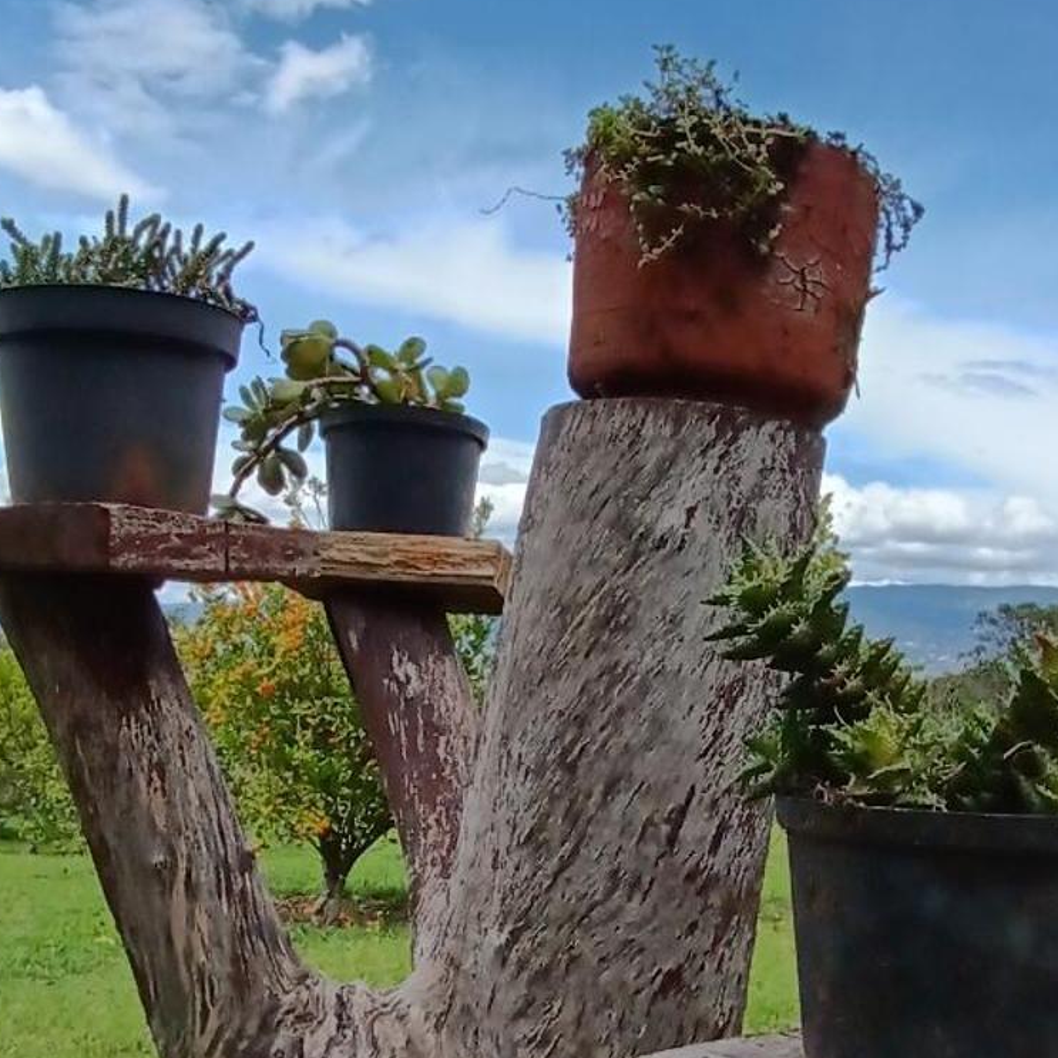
Prompt: Taking 300 cm as the threshold, is the forked tree branch at (153, 816) beyond it from the camera? Return a boolean.
Response: false

Prompt: What's the length of the vector from the forked tree branch at (153, 816) to the potted plant at (936, 850), in cm?
Response: 52.6

Prompt: Report the depth value at the potted plant at (936, 850). Report lengths in cm.
Response: 81.6

Prompt: How far into the scene is the small black pot at (956, 950), counting from the camera, in cm?
Response: 82.2

